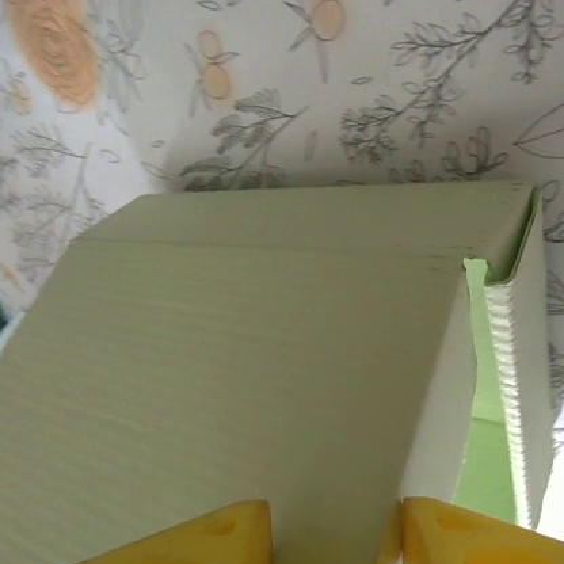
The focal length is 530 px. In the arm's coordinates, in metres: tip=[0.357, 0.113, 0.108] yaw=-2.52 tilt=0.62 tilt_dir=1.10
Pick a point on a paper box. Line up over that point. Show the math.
Paper box: pixel (231, 364)
Going straight down, the gripper lands at: (336, 523)
Offset right in the picture ≈ -0.042 m
Offset up in the picture ≈ 0.000 m
Picture right, in the arm's axes = (cos(yaw), sin(yaw)) = (cos(-2.52), sin(-2.52)) = (-0.813, -0.582)
Picture up, in the arm's axes = (-sin(yaw), cos(yaw)) = (0.582, -0.813)
Move = offset right × picture right + offset up × picture up = -0.042 × (-0.813, -0.582) + 0.000 × (0.582, -0.813) = (0.034, 0.024) m
New position = tip + move = (0.357, 0.113) + (0.034, 0.024) = (0.391, 0.137) m
Distance to move = √(0.034² + 0.024²) = 0.042 m
Lined up before the move (within 0.02 m)? 0.042 ≥ 0.02, so no
